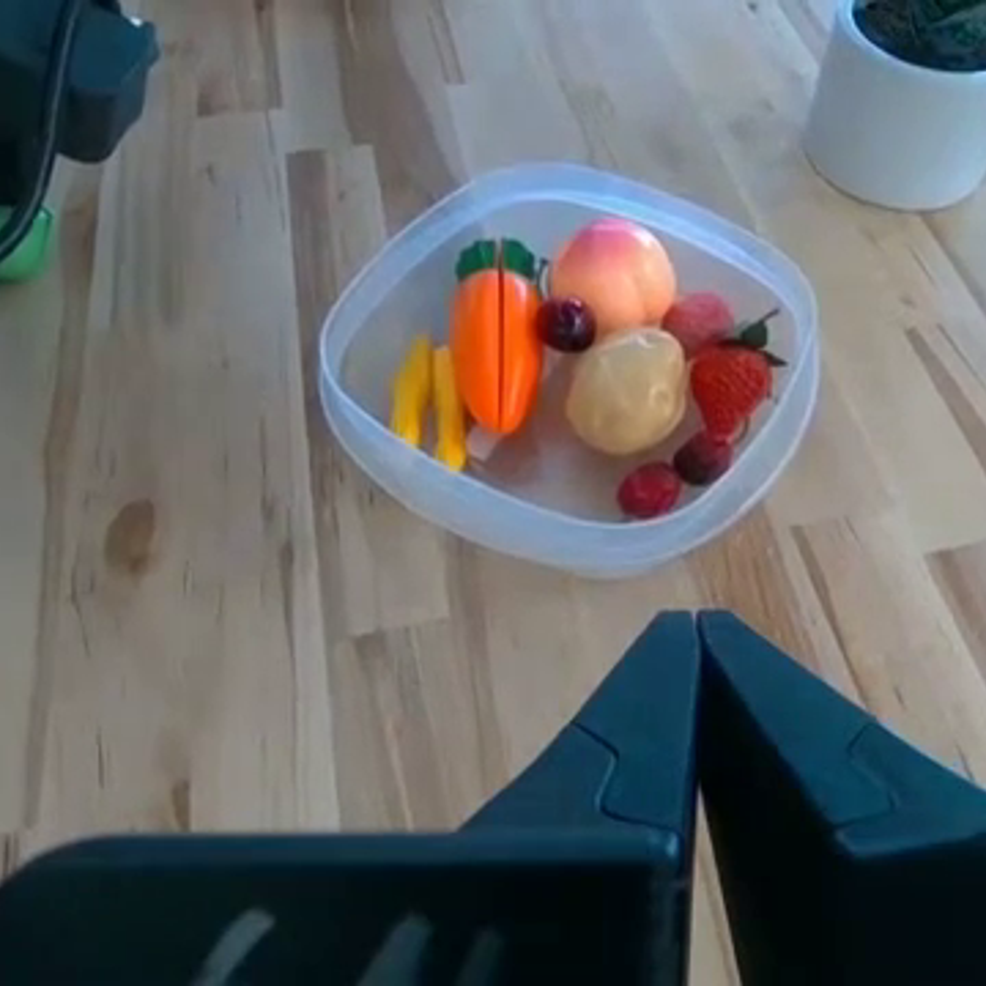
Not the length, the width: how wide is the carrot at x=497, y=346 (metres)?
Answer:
The physical width of the carrot at x=497, y=346 comes out to 0.033 m.
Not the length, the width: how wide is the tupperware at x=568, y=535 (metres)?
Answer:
The physical width of the tupperware at x=568, y=535 comes out to 0.199 m.
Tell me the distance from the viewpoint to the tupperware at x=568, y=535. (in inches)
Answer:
From the viewpoint of this photo, the tupperware at x=568, y=535 is 12.7 in away.
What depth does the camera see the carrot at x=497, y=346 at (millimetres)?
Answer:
The distance between the lens and the carrot at x=497, y=346 is 346 mm.
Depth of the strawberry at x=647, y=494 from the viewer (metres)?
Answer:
The range from the camera to the strawberry at x=647, y=494 is 0.344 m.
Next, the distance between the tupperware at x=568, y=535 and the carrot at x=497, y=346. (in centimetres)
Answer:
The actual distance between the tupperware at x=568, y=535 and the carrot at x=497, y=346 is close to 8.1 cm.
